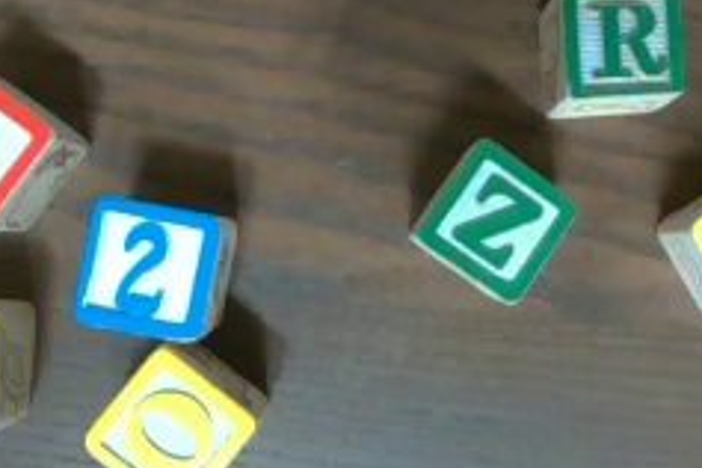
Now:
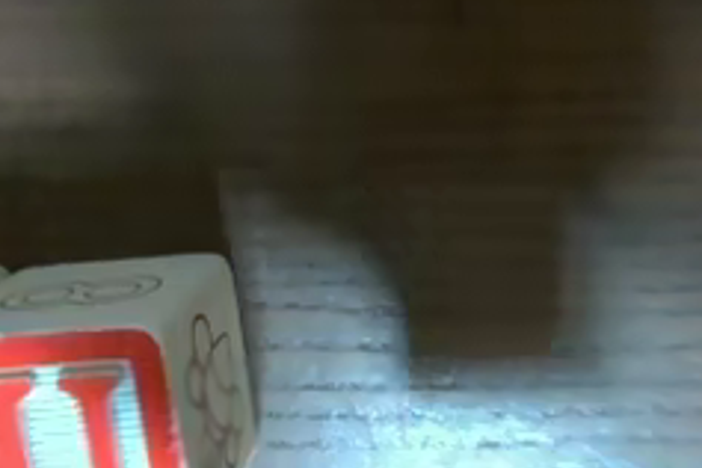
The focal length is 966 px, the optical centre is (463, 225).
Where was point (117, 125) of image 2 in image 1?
out of view
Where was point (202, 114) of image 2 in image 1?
out of view
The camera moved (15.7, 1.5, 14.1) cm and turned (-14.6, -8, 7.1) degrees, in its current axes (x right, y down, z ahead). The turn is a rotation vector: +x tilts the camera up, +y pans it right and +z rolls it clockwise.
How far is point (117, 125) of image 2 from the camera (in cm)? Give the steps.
Same point in image 1: out of view, so can't triangulate
Depth: about 12.8 cm
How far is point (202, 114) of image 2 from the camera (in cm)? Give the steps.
Same point in image 1: out of view, so can't triangulate
Depth: about 12.7 cm
